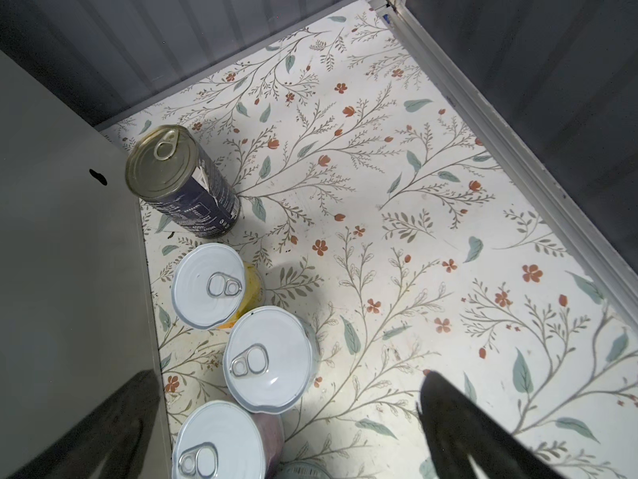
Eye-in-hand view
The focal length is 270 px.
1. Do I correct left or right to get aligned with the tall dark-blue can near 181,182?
left
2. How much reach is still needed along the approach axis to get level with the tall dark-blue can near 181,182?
roughly 6.7in
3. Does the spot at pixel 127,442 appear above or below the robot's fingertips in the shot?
below
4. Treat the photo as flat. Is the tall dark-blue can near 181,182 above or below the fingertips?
above
